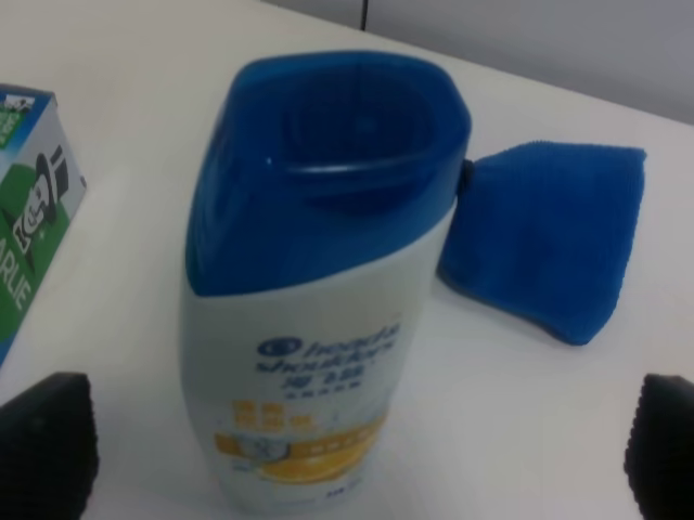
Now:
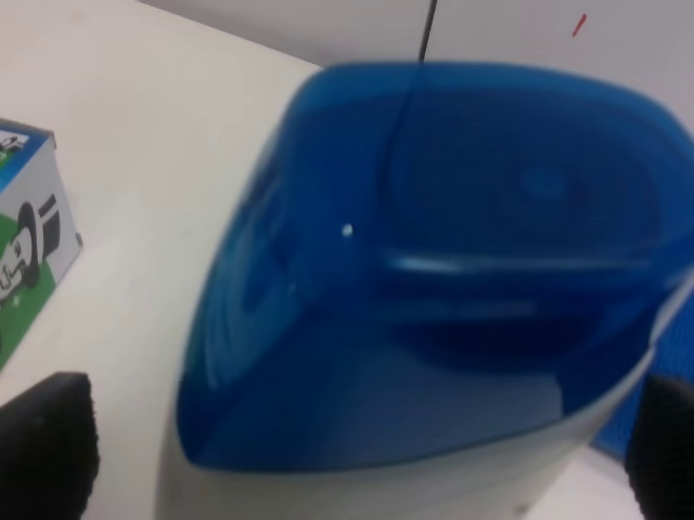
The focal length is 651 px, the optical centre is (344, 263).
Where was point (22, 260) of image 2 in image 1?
[42, 201]
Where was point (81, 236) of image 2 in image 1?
[85, 179]
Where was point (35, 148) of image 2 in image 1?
[41, 108]
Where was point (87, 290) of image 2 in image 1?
[96, 223]
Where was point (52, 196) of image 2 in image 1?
[59, 147]
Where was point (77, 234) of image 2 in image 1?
[81, 177]
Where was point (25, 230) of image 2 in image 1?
[42, 176]
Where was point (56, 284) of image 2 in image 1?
[70, 220]
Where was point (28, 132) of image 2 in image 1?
[34, 95]
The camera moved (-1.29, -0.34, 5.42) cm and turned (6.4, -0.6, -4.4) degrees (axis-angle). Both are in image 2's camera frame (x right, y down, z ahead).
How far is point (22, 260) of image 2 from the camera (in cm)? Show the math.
In image 1: (42, 201)
Lens distortion: small
Without the rotation = (42, 201) rotated by (-6.4, 0.6, 4.4) degrees = (55, 252)
Parallax in x = 55 − 22 = 33 px
Pixels from centre = 55 − 344 = -289 px
Depth = (focal length × move right − pixels from centre × move ahead) / parallax = (651 × (-1.29) − (-289) × 5.42) / 33 = (-839.79 − (-1566.38)) / 33 = 726.59 / 33 = 22.0 cm
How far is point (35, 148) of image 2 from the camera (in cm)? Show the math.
In image 1: (41, 108)
Lens distortion: small
Without the rotation = (41, 108) rotated by (-6.4, 0.6, 4.4) degrees = (65, 162)
Parallax in x = 65 − 35 = 30 px
Pixels from centre = 65 − 344 = -279 px
Depth = (focal length × move right − pixels from centre × move ahead) / parallax = (651 × (-1.29) − (-279) × 5.42) / 30 = (-839.79 − (-1512.18)) / 30 = 672.39 / 30 = 22.4 cm
